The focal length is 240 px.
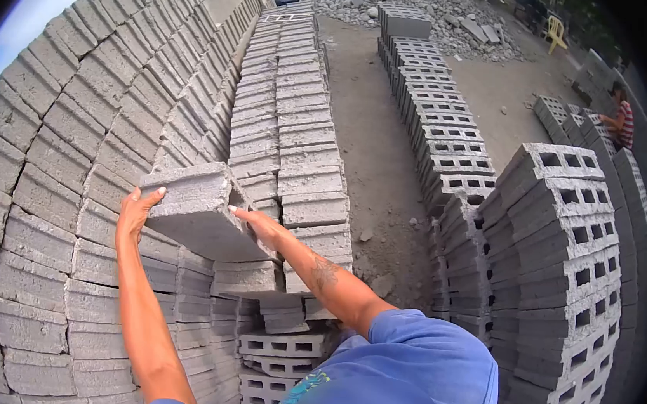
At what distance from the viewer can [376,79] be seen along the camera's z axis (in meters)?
2.012

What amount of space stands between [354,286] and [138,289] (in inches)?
14.51

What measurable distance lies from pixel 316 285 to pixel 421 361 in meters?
0.276

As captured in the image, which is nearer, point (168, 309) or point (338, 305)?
point (338, 305)

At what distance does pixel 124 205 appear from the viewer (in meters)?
0.327

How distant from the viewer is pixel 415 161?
163.1 cm

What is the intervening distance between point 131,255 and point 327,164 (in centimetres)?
65.6

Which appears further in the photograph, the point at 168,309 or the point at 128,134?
the point at 168,309

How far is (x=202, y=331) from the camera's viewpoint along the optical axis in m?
0.742

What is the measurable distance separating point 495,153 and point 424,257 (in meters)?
1.241

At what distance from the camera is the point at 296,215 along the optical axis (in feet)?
2.408

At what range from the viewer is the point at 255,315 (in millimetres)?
1182

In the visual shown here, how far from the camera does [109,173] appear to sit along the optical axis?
43.7cm

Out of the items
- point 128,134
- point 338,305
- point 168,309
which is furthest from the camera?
point 168,309

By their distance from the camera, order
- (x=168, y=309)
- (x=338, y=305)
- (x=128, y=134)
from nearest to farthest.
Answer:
(x=338, y=305)
(x=128, y=134)
(x=168, y=309)

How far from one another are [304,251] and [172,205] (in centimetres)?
26.6

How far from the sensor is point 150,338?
0.230 metres

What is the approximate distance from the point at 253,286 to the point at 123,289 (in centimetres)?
45.5

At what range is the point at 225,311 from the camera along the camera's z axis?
94.1 centimetres

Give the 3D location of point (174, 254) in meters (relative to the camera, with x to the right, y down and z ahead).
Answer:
(-0.512, 0.170, 0.692)

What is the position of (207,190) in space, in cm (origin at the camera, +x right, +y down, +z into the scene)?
(-20.1, -2.3, 38.1)

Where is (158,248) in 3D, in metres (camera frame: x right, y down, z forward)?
(-0.531, 0.137, 0.628)
